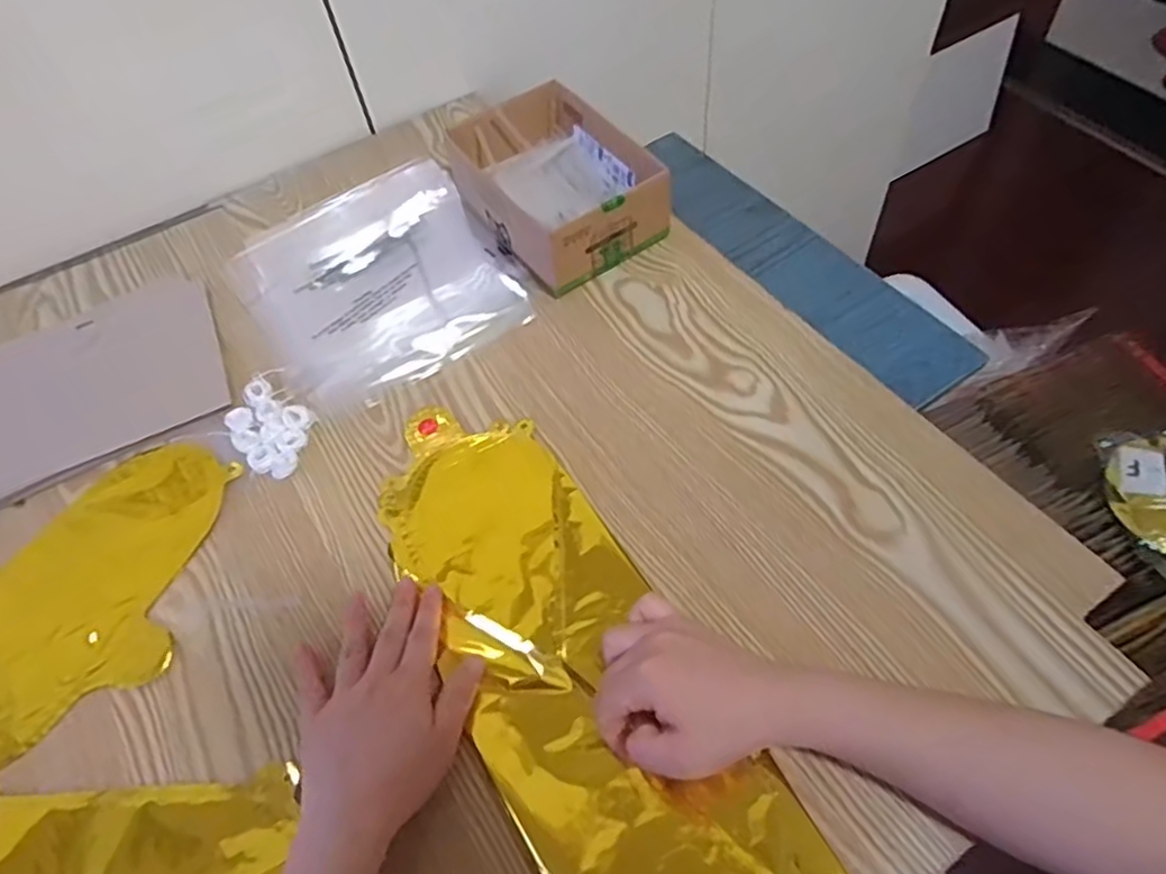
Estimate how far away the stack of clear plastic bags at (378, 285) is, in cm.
63.8
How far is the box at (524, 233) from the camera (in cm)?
63.1
